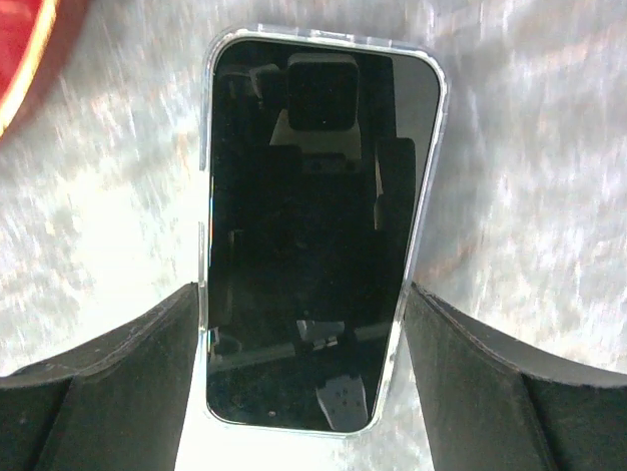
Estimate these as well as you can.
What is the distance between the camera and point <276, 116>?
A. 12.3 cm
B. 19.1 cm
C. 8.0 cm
A
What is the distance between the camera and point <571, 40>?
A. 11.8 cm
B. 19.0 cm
A
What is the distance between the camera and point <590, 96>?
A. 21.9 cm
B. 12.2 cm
B
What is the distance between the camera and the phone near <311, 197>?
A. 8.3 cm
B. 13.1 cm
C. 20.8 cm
B
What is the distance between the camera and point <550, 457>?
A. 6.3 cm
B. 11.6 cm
A
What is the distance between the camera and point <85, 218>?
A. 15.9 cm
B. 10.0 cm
A
